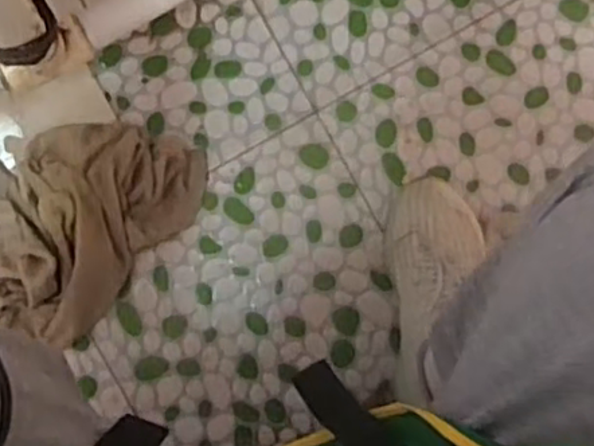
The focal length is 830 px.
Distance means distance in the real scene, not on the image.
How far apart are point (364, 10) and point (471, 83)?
0.127 metres

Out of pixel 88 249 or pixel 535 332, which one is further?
pixel 88 249

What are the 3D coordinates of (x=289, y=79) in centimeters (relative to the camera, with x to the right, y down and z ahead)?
(-0.8, -14.0, 82.3)

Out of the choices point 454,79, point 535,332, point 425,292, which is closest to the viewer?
point 535,332

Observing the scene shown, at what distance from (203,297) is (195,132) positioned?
0.162 m

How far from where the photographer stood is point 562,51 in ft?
2.778

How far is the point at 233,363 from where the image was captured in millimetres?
807

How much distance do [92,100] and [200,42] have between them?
121 mm

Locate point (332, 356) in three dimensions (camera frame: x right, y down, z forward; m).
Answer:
(0.035, 0.133, 0.826)

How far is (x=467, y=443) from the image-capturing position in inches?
19.36

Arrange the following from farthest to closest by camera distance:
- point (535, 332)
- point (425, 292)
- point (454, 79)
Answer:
point (454, 79) > point (425, 292) > point (535, 332)

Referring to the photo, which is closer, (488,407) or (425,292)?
(488,407)

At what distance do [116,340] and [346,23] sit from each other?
1.259 feet

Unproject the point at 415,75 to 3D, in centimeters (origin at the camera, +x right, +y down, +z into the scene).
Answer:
(11.6, -14.5, 83.5)

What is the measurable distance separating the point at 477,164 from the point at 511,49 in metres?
0.119

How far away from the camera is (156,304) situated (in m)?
0.810

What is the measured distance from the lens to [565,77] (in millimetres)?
844

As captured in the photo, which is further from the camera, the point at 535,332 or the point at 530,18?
the point at 530,18

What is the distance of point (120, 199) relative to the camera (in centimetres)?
77.9

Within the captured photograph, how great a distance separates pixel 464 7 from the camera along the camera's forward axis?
2.753 ft

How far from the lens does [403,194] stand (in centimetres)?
80.9

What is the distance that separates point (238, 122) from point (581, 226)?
1.432 ft

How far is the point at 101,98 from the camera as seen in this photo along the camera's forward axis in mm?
813
